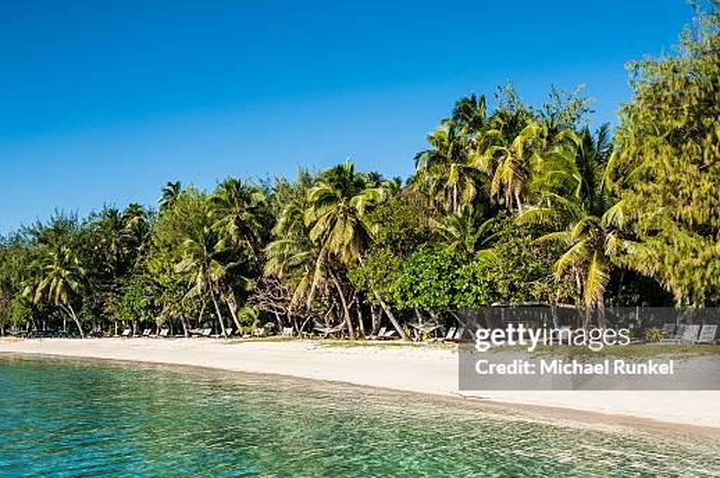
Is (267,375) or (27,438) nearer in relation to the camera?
(27,438)

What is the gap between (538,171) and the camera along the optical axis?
99.8 feet

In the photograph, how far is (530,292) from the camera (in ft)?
95.3

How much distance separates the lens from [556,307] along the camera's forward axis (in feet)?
104

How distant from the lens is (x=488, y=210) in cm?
4034

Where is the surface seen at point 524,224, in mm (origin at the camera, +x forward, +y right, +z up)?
(30053, 6969, 616)

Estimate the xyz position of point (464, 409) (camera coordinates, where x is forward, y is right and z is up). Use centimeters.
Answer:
(1831, 271, -440)

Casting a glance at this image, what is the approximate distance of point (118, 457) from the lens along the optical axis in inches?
529

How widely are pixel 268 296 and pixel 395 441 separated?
120 feet

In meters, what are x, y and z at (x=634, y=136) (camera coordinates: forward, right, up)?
(18.63, 7.21, 2.68)

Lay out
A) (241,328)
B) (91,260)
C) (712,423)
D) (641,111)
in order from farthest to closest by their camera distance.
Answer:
(91,260) → (241,328) → (641,111) → (712,423)

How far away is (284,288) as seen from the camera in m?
48.5

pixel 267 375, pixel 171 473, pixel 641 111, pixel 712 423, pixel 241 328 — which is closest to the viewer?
pixel 171 473

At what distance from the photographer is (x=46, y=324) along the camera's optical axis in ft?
261

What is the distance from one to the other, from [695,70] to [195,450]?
554 inches

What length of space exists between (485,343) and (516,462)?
598 inches

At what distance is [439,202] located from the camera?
40997 millimetres

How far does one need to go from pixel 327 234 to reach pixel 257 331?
1428cm

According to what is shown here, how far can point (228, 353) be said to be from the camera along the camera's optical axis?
124ft

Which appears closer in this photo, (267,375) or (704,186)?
(704,186)

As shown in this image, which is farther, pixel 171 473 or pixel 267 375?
pixel 267 375

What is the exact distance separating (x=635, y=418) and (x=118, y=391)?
54.6ft

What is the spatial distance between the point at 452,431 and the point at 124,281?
5258 cm
